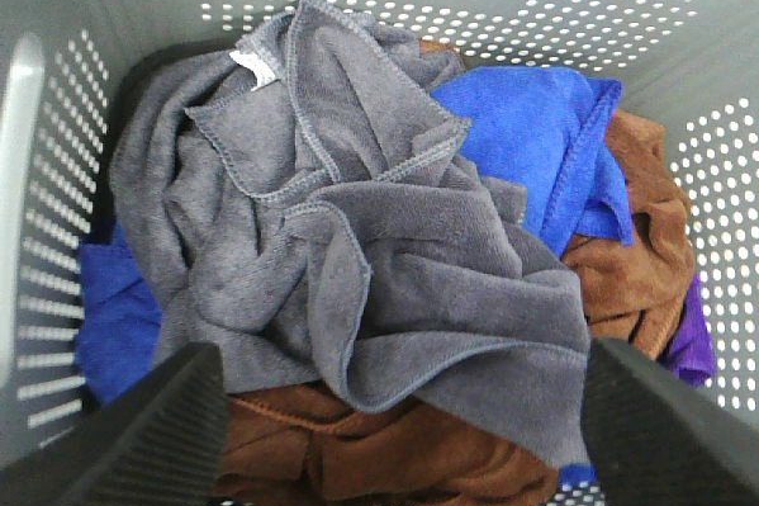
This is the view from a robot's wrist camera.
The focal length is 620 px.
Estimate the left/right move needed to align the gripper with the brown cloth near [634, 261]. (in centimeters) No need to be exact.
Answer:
Approximately 13 centimetres to the right.
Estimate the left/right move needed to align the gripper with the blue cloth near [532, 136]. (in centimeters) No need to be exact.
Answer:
Approximately 7 centimetres to the right.
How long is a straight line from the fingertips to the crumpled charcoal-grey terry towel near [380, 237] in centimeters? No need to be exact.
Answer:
It measures 19 centimetres.
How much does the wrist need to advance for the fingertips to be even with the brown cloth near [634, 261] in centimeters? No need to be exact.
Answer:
Estimated 21 centimetres.
